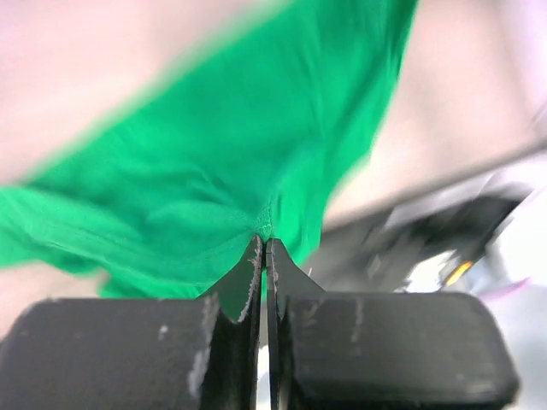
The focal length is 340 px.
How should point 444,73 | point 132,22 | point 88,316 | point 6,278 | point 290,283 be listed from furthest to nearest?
1. point 444,73
2. point 132,22
3. point 6,278
4. point 290,283
5. point 88,316

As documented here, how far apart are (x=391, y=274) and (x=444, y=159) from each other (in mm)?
179

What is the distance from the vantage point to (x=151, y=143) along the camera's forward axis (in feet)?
1.34

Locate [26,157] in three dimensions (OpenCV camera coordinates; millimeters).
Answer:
(-289, -58, 388)

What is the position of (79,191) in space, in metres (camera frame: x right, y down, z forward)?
(-0.231, -0.018, 0.394)

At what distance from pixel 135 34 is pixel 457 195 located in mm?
477

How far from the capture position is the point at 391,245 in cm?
45.2

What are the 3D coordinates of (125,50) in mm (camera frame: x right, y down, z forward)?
(-183, -191, 407)

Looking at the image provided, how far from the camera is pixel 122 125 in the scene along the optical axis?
15.93 inches

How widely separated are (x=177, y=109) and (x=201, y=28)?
110mm

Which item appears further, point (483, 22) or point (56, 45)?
point (483, 22)

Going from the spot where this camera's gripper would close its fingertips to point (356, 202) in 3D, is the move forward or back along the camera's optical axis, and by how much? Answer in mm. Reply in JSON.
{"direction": "forward", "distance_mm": 299}

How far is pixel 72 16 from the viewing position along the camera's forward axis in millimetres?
399

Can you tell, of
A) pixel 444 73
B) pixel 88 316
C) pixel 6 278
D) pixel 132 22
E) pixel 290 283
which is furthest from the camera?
pixel 444 73

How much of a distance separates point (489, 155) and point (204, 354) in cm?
55.5

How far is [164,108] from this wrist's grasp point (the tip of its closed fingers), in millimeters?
325

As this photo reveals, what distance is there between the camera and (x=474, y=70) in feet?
1.58

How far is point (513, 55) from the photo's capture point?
19.36 inches

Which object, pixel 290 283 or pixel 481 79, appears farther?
pixel 481 79

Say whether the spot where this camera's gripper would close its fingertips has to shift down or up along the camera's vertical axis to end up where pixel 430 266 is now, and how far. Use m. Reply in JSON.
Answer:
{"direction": "down", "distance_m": 0.063}

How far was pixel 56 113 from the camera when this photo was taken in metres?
0.39

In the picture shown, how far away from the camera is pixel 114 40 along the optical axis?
0.41 metres

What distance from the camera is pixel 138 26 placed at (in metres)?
0.41

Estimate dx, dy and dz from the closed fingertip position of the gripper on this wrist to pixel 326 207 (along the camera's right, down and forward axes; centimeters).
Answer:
(7.2, -1.7, 29.0)

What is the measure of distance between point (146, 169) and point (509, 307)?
1.778 ft

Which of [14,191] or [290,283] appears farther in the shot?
[14,191]
